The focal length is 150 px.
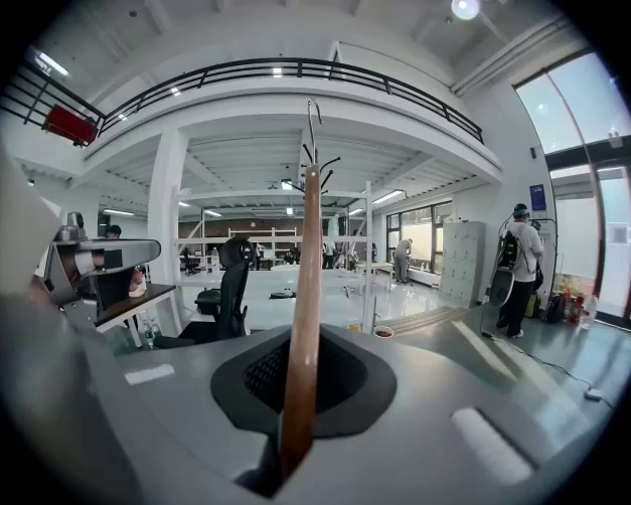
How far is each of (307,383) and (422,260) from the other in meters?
5.363

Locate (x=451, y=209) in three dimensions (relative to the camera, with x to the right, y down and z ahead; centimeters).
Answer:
(353.1, -109.4, 310.9)

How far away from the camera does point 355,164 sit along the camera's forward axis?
98.65 inches

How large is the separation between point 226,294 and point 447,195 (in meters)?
4.656

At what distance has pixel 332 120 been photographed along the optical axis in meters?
1.174

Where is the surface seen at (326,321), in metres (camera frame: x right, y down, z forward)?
(0.106, 0.658, 1.381)

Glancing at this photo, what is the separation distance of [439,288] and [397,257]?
1.407m

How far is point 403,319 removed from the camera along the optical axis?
211.9cm

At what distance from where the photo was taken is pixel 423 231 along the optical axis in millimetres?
4098

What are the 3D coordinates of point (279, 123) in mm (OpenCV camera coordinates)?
(-353, -1269, 1200)

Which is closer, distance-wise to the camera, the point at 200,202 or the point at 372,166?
the point at 200,202

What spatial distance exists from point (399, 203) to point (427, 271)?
2292 millimetres

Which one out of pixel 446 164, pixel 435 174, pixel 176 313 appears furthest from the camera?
pixel 435 174

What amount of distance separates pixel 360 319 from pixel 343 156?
2.408m

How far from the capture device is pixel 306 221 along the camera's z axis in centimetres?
10.9

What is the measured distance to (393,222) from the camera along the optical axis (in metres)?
4.900

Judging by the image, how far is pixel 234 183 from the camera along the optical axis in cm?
316.9

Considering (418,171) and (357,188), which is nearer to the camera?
(418,171)

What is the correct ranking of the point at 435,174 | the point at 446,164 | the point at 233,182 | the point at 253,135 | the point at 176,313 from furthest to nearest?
the point at 233,182 > the point at 435,174 > the point at 446,164 > the point at 253,135 > the point at 176,313

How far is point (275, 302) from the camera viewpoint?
1.796 metres

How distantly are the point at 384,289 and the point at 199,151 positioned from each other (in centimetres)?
495.9

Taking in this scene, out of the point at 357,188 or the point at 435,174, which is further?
the point at 357,188

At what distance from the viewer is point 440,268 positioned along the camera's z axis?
366.6 centimetres
